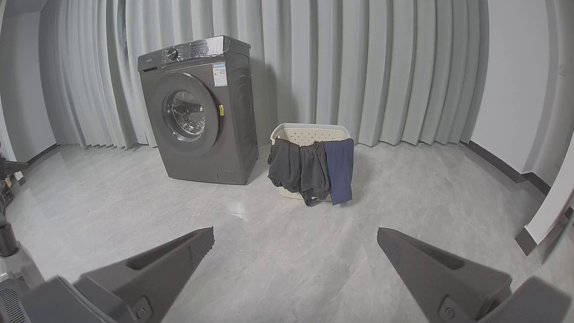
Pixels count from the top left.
Estimate the navy cloth at <339, 151>'s real width, not how big it looks in the image.
About 10.6 centimetres.
What's the distance to the basket from the camera position?
About 100.9 centimetres.
If you stretched a string from the navy cloth at <339, 151> straight to the machine at <197, 85>, how long would it be?
About 72.0 centimetres.
